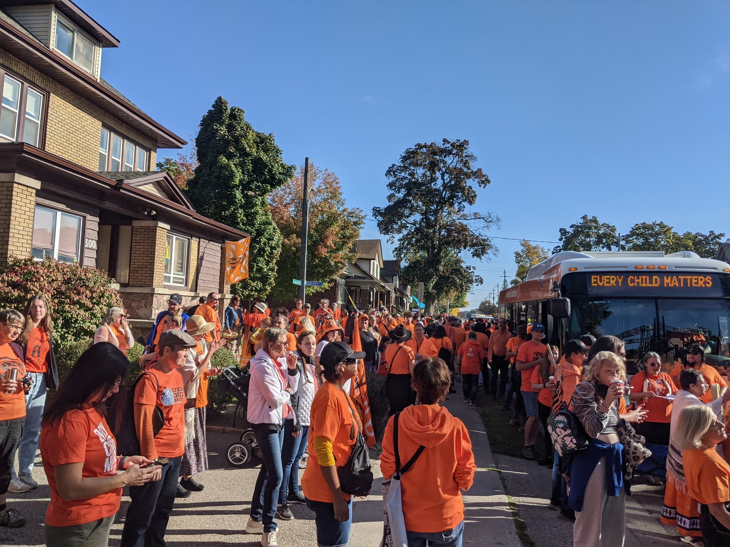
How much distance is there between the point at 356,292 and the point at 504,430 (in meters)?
37.9

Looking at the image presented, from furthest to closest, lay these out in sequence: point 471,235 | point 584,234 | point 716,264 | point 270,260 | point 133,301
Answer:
point 584,234 → point 471,235 → point 270,260 → point 133,301 → point 716,264

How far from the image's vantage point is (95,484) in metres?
2.49

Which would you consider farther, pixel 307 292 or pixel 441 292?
pixel 441 292

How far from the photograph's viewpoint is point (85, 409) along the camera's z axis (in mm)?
2562

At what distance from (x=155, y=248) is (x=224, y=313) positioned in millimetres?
4696

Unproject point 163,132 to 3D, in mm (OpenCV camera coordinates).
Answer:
(-7055, -4934, 17891)

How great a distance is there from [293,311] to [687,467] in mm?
10705

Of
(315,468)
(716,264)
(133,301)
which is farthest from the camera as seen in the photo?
(133,301)

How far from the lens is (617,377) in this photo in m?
3.60

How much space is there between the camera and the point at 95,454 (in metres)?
2.58

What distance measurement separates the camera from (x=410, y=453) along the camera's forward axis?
2.93 meters

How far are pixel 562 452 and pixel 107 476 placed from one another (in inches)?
114

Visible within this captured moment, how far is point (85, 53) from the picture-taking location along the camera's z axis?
15812 millimetres

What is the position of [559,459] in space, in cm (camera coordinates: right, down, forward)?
(212, 204, 558)

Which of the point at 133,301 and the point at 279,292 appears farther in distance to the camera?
the point at 279,292

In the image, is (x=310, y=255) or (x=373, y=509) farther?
(x=310, y=255)

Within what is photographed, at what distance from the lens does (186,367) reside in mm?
4895

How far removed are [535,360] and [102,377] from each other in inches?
263

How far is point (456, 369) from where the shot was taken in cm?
2062

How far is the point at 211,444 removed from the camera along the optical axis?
753 centimetres

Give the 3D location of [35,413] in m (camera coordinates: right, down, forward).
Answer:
(-3.55, 1.51, 5.50)

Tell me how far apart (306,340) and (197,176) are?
2041cm
